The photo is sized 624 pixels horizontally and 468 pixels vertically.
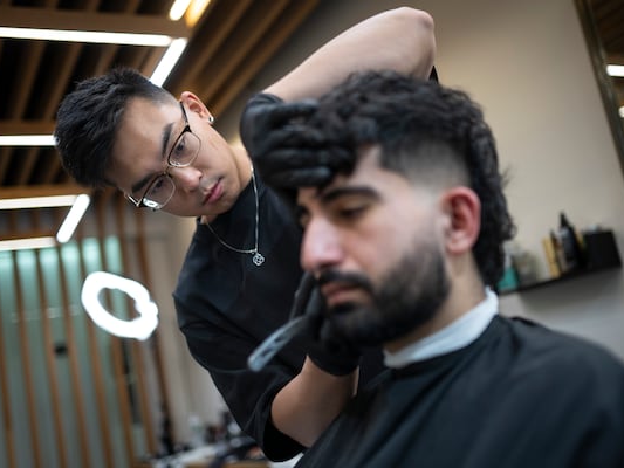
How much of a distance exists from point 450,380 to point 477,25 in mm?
2874

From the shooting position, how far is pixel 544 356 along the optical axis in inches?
34.1

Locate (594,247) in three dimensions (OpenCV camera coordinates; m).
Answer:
(1.32, 0.06, 3.08)

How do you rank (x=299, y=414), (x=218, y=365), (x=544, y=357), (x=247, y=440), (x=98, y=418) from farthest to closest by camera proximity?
(x=98, y=418), (x=247, y=440), (x=218, y=365), (x=299, y=414), (x=544, y=357)

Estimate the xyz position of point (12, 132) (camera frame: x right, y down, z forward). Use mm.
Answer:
(-1593, -538, 3528)

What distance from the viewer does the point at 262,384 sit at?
145 centimetres

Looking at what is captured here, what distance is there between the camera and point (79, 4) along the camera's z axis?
12.3 ft

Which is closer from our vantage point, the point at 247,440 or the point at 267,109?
the point at 267,109

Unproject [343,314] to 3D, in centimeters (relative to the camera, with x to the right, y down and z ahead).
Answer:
(4, 11, 92)

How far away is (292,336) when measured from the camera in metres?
1.05

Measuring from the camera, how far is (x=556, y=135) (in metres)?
3.30

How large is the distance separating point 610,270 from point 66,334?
5357 millimetres

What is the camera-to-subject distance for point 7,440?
5680mm

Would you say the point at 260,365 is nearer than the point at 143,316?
Yes

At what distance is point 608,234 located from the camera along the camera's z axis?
10.2ft

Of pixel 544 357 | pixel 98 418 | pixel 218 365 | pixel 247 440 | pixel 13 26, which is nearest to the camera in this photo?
pixel 544 357

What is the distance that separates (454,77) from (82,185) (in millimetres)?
2037

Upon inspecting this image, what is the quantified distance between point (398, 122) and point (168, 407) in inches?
266

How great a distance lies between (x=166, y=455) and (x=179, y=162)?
545cm

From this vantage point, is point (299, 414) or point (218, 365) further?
point (218, 365)

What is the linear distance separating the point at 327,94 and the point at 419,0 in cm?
87

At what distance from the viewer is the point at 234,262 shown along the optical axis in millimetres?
1582

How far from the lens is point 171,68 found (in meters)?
4.11
